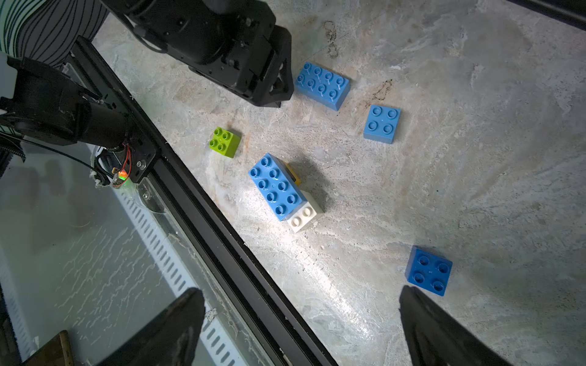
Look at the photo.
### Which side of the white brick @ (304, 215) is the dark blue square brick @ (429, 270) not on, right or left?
left

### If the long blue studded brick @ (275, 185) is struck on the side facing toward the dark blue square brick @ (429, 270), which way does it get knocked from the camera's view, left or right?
left

